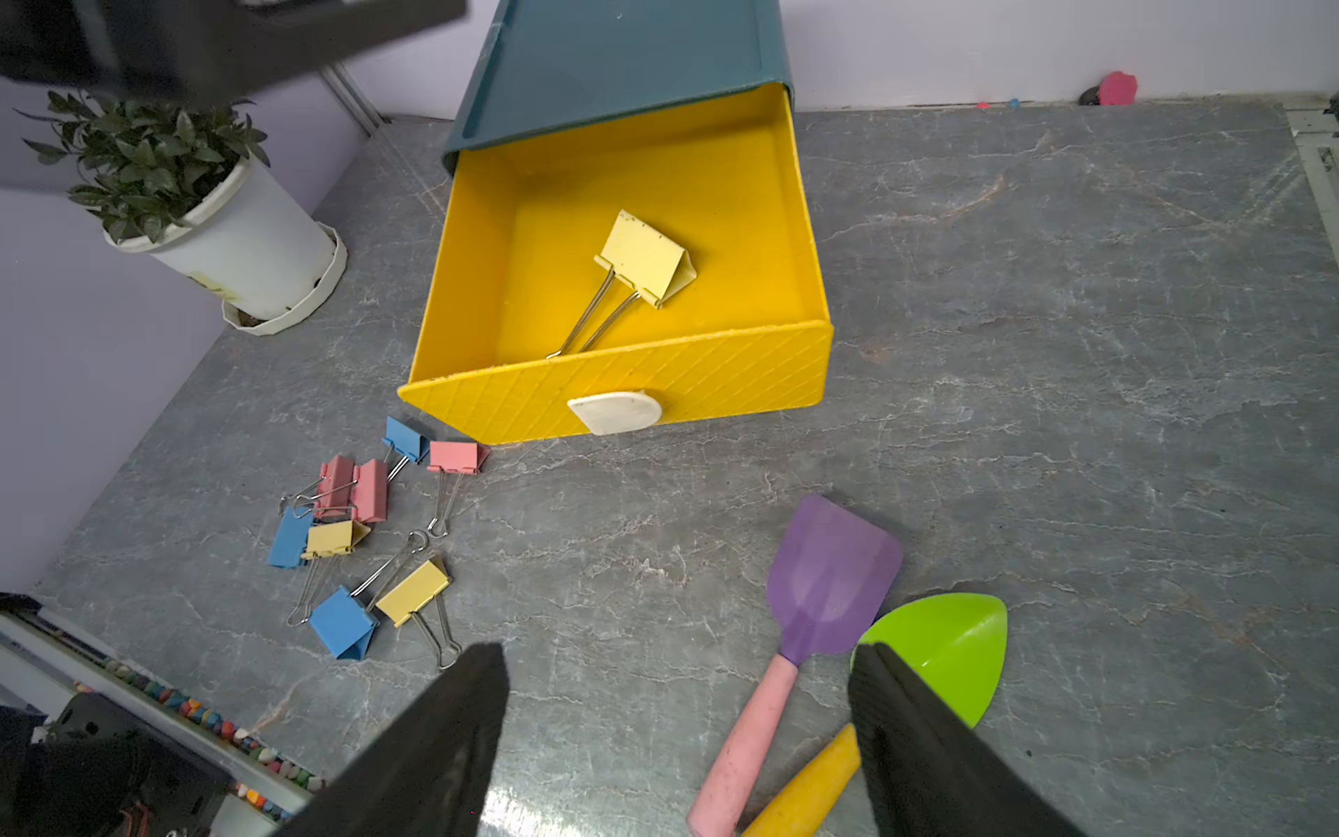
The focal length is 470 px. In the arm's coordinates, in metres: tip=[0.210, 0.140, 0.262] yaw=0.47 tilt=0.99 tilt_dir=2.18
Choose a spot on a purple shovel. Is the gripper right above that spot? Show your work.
Purple shovel: pixel (839, 559)
Spot straight below the gripper: (753, 687)
Error right in the picture ≈ 0.064 m
Error up in the picture ≈ 0.072 m
Picture right, in the arm's axes = (cos(yaw), sin(yaw)) = (cos(0.47), sin(0.47)) = (0.892, 0.453)
Picture up, in the arm's axes = (-sin(yaw), cos(yaw)) = (-0.453, 0.892)
Move = error right × picture right + error up × picture up = 0.064 × (0.892, 0.453) + 0.072 × (-0.453, 0.892) = (0.024, 0.093) m
New position = tip + move = (0.210, 0.140) + (0.024, 0.093) = (0.234, 0.233) m
Length of the move = √(0.024² + 0.093²) = 0.096 m
Lined up (within 0.02 m)? 0.096 ≥ 0.02, so no
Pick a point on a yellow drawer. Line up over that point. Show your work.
Yellow drawer: pixel (699, 167)
Spot straight below the gripper: (753, 687)
Error right in the picture ≈ -0.003 m
Error up in the picture ≈ 0.267 m
Picture right, in the arm's axes = (cos(yaw), sin(yaw)) = (cos(0.47), sin(0.47)) = (0.892, 0.453)
Picture up, in the arm's axes = (-sin(yaw), cos(yaw)) = (-0.453, 0.892)
Move = error right × picture right + error up × picture up = -0.003 × (0.892, 0.453) + 0.267 × (-0.453, 0.892) = (-0.124, 0.237) m
New position = tip + move = (0.210, 0.140) + (-0.124, 0.237) = (0.086, 0.377) m
Length of the move = √((-0.124)² + 0.237²) = 0.267 m
Lined up already (within 0.02 m)? 0.267 ≥ 0.02, so no
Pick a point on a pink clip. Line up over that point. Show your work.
Pink clip: pixel (369, 489)
Spot straight below the gripper: (753, 687)
Error right in the picture ≈ -0.327 m
Error up in the picture ≈ 0.142 m
Picture right, in the arm's axes = (cos(yaw), sin(yaw)) = (cos(0.47), sin(0.47)) = (0.892, 0.453)
Picture up, in the arm's axes = (-sin(yaw), cos(yaw)) = (-0.453, 0.892)
Move = error right × picture right + error up × picture up = -0.327 × (0.892, 0.453) + 0.142 × (-0.453, 0.892) = (-0.356, -0.021) m
New position = tip + move = (0.210, 0.140) + (-0.356, -0.021) = (-0.146, 0.119) m
Length of the move = √((-0.356)² + (-0.021)²) = 0.357 m
Lined up already (within 0.02 m)? 0.357 ≥ 0.02, so no
